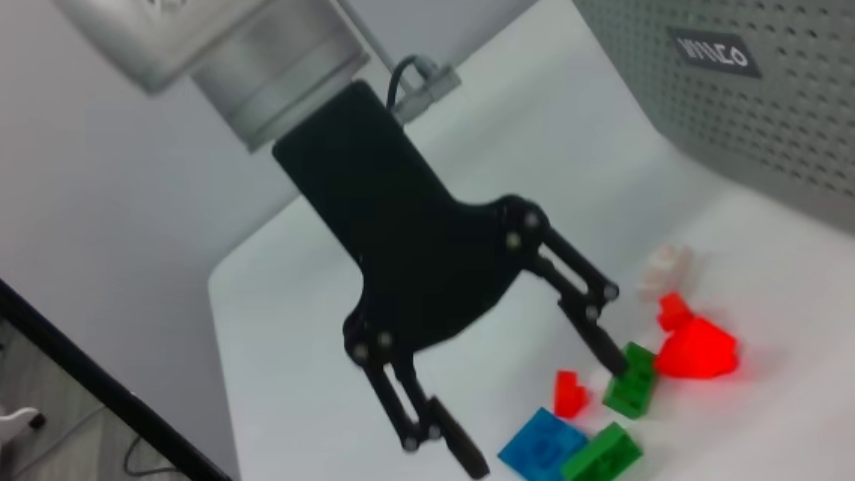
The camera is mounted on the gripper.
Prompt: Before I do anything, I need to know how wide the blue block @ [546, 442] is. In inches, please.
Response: Around 1.2 in across.

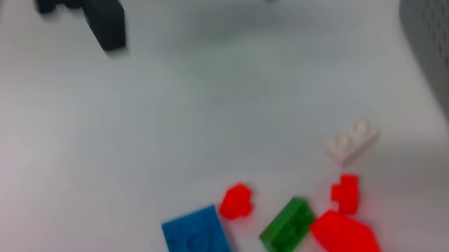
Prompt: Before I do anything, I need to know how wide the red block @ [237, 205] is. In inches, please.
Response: Around 0.7 in across.

